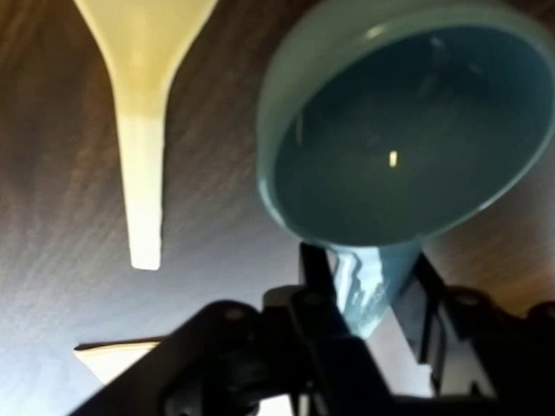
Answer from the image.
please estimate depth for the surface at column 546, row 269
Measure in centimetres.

I'd estimate 20.7 centimetres.

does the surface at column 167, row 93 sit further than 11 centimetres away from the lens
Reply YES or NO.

YES

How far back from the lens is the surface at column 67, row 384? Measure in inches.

Estimated at 11.4 inches.

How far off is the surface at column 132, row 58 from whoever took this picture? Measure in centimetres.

12.6 centimetres from the camera.

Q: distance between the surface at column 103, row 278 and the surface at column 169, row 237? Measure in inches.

Straight line: 1.6 inches.

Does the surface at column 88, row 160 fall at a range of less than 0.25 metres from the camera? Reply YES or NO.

YES

